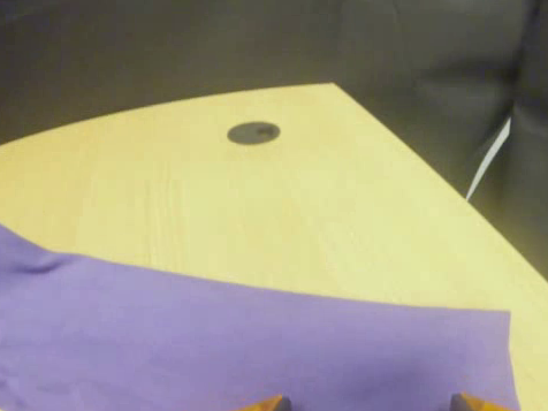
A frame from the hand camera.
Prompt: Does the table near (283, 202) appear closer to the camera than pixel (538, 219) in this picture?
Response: Yes.

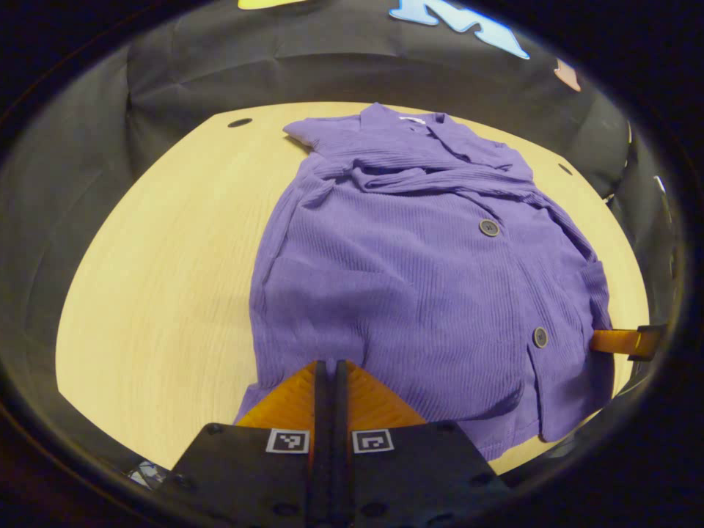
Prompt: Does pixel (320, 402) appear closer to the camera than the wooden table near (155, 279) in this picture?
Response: Yes.

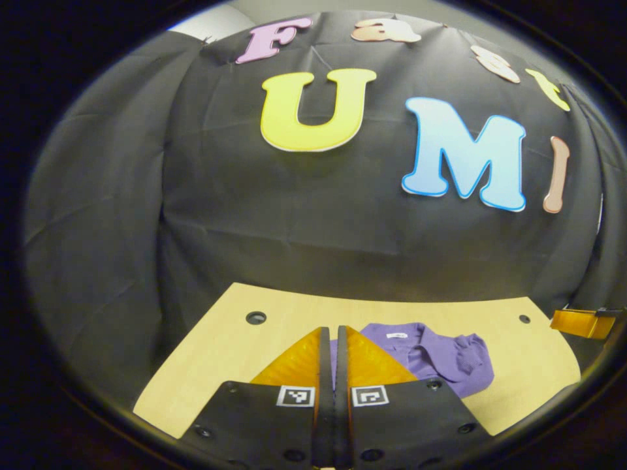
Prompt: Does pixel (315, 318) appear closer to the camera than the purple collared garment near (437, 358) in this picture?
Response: No.

